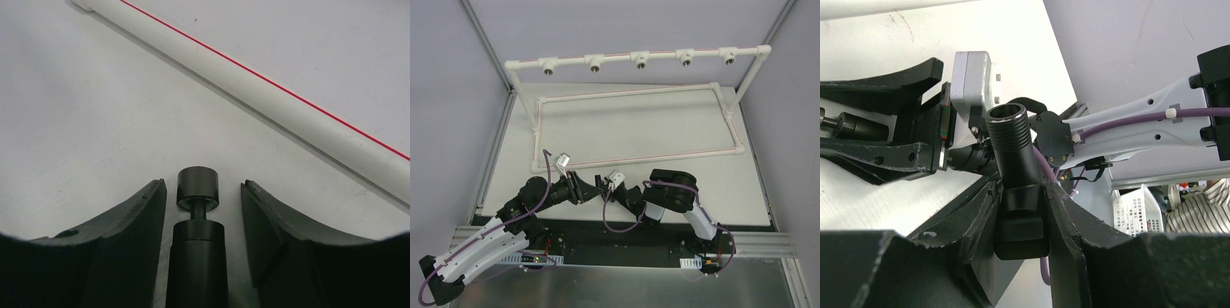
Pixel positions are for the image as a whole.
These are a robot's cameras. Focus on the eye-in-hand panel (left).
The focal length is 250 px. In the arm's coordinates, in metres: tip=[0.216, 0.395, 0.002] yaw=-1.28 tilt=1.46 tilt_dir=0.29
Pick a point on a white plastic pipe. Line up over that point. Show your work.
White plastic pipe: at (256, 78)
Spot straight below the gripper: (203, 186)
Error right in the picture ≈ 0.037 m
Error up in the picture ≈ 0.079 m
Picture right, in the arm's axes = (cos(yaw), sin(yaw)) = (cos(-1.28), sin(-1.28)) = (0.287, -0.958)
Picture up, in the arm's axes = (-sin(yaw), cos(yaw)) = (0.958, 0.287)
Move = error right × picture right + error up × picture up = 0.037 × (0.287, -0.958) + 0.079 × (0.958, 0.287) = (0.086, -0.013) m
New position = tip + move = (0.216, 0.395) + (0.086, -0.013) = (0.302, 0.382) m
Length of the move = √(0.086² + (-0.013)²) = 0.087 m
Already lined up (within 0.02 m)? 0.087 ≥ 0.02, so no
